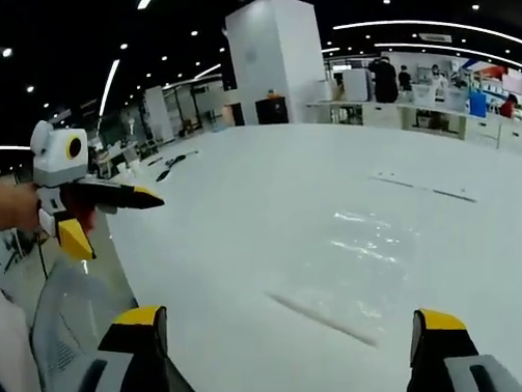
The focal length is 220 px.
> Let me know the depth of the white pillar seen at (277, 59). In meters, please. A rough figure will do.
2.47 m
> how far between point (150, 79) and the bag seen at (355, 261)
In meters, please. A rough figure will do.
6.73 m
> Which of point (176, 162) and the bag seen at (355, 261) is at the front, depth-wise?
The bag seen at (355, 261)
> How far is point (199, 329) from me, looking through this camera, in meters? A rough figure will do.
0.25 m
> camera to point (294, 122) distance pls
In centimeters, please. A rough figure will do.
277 cm
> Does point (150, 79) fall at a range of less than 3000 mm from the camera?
No
